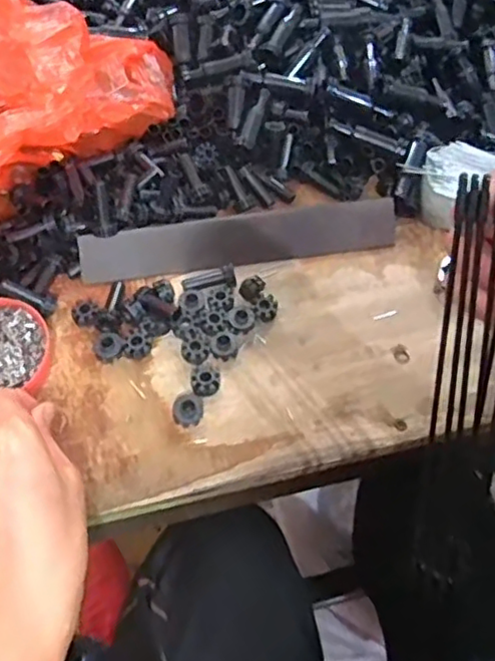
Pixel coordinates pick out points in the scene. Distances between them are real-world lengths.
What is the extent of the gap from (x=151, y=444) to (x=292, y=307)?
14.0 cm

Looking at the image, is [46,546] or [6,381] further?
[6,381]

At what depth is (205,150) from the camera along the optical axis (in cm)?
50.2

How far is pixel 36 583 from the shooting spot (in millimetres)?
315

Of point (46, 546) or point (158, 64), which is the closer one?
point (46, 546)

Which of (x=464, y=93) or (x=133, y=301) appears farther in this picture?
(x=464, y=93)

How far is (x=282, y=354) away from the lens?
0.44m

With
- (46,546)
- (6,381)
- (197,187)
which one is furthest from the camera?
(197,187)

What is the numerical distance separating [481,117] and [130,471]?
16.34 inches

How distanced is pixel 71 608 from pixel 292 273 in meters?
0.26

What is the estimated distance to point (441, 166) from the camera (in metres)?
0.50

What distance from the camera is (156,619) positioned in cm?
51.7

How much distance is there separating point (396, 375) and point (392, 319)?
4.5cm

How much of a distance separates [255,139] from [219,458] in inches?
9.84

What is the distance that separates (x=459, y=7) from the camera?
612 mm

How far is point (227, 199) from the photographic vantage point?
19.68 inches

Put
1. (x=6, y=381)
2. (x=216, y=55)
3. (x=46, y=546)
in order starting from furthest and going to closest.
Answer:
(x=216, y=55) > (x=6, y=381) > (x=46, y=546)

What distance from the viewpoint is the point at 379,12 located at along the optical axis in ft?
1.90

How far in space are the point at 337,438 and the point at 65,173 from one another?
280mm

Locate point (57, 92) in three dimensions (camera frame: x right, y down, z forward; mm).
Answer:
(-123, -153, 389)

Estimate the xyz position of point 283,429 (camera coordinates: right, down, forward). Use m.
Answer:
(0.022, 0.061, 0.411)

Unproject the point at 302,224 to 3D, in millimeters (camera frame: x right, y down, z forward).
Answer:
(41, -81, 471)

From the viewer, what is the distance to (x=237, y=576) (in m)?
0.50
